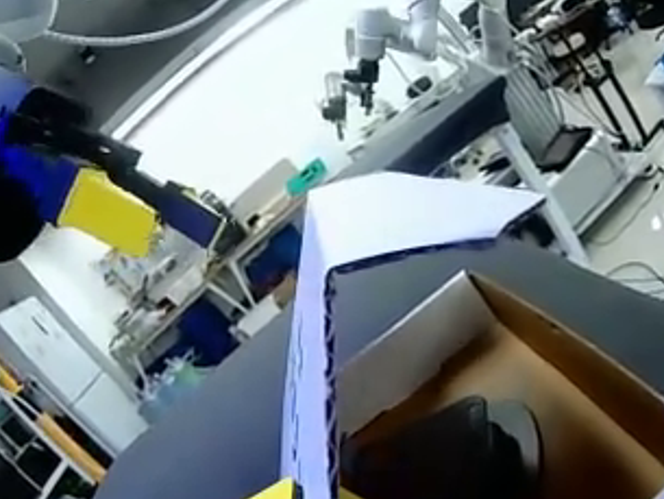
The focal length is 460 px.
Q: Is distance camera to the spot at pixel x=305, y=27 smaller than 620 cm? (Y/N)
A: Y
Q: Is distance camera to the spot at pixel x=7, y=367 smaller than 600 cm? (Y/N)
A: Y
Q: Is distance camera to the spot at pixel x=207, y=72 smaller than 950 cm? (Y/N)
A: Y
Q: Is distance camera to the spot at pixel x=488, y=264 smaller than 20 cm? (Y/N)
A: N
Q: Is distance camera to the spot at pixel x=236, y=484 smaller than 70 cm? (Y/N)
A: Y
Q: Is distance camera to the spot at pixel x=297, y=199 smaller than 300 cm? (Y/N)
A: N
